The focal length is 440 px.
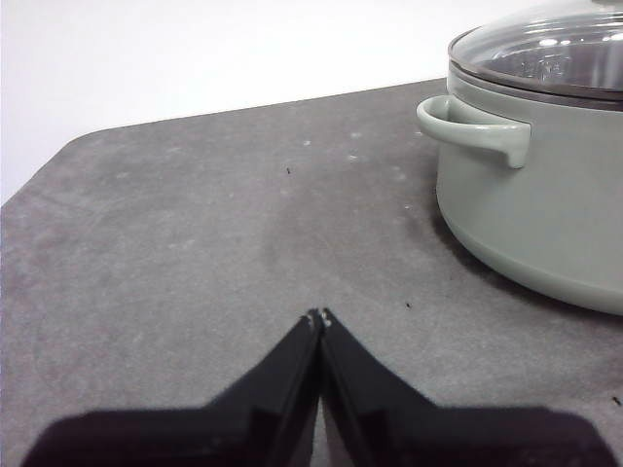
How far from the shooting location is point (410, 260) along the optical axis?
1.131 feet

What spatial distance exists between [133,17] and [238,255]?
491 millimetres

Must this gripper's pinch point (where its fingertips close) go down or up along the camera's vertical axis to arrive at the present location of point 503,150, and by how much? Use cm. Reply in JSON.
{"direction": "up", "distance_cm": 7.2}

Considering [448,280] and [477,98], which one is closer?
[477,98]

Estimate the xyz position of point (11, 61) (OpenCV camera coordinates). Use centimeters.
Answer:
(-46.5, -26.1, 66.8)

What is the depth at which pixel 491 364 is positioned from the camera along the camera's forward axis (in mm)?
256

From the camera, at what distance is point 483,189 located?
0.893 ft

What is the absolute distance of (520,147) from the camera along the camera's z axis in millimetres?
234

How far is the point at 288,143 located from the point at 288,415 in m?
0.530

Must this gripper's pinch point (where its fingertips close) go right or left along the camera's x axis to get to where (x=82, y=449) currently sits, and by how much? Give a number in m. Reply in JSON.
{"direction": "left", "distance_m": 0.028}

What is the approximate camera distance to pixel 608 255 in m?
0.230

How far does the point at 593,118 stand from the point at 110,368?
310mm

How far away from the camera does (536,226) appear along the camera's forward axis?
25.1 centimetres

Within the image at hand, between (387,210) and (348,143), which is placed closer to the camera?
(387,210)

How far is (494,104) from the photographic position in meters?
0.243

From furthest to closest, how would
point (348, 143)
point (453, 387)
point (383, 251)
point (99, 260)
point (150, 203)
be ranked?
point (348, 143) → point (150, 203) → point (99, 260) → point (383, 251) → point (453, 387)

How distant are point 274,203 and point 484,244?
223 millimetres

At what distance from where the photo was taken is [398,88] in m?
0.727

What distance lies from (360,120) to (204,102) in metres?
0.281

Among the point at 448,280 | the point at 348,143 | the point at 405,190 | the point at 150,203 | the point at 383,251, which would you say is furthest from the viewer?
the point at 348,143

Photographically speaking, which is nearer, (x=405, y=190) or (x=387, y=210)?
(x=387, y=210)

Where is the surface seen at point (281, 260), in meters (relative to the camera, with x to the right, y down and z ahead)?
(-0.031, 0.022, 0.366)

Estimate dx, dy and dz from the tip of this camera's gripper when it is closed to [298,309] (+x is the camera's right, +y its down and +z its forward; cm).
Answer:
(-1.4, 2.7, 18.1)

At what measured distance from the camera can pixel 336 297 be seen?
320 millimetres

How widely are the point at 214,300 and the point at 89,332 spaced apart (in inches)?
3.56

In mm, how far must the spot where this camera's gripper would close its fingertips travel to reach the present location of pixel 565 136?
165

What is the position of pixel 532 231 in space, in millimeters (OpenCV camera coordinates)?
(122, -2, 254)
